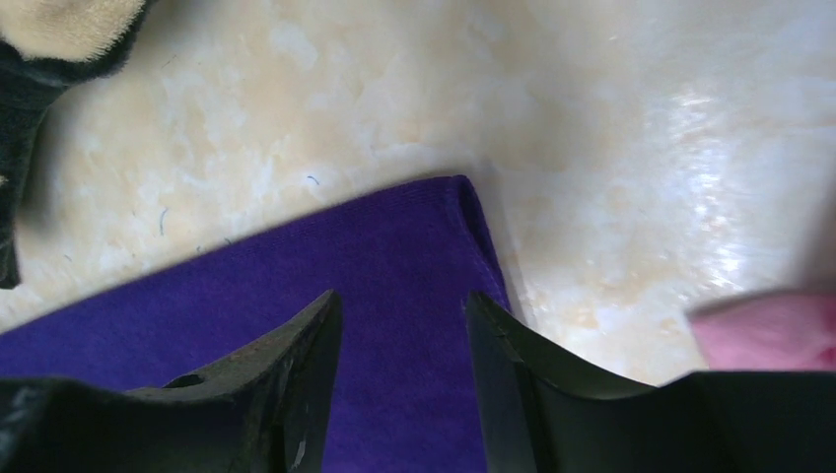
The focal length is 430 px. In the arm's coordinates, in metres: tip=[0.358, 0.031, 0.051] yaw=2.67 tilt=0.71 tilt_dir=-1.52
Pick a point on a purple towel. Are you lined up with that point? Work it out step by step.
Purple towel: pixel (395, 248)
Spot straight below the gripper: (442, 266)
Gap right in the image ~ -0.022 m
Gap up in the image ~ 0.006 m
Image right, in the arm's axes = (cos(yaw), sin(yaw)) = (cos(2.67), sin(2.67)) = (-0.891, 0.454)
Image up, in the arm's axes = (-sin(yaw), cos(yaw)) = (-0.454, -0.891)
Move = gap right * image right + gap up * image up = -0.022 * (-0.891, 0.454) + 0.006 * (-0.454, -0.891) = (0.017, -0.015) m
Goal = tip + move = (0.358, 0.031) + (0.017, -0.015) = (0.375, 0.016) m
Length of the move = sqrt(0.017**2 + (-0.015)**2) = 0.023 m
Lined up (within 0.02 m)? 0.023 >= 0.02, so no
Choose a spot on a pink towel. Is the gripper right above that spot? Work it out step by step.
Pink towel: pixel (773, 332)
Spot straight below the gripper: (442, 266)
Gap right in the image ~ 0.115 m
Gap up in the image ~ -0.002 m
Image right, in the arm's axes = (cos(yaw), sin(yaw)) = (cos(2.67), sin(2.67)) = (-0.891, 0.454)
Image up, in the arm's axes = (-sin(yaw), cos(yaw)) = (-0.454, -0.891)
Move = gap right * image right + gap up * image up = 0.115 * (-0.891, 0.454) + (-0.002) * (-0.454, -0.891) = (-0.102, 0.054) m
Goal = tip + move = (0.358, 0.031) + (-0.102, 0.054) = (0.256, 0.085) m
Length of the move = sqrt((-0.102)**2 + 0.054**2) = 0.115 m
Lined up (within 0.02 m)? 0.115 >= 0.02, so no
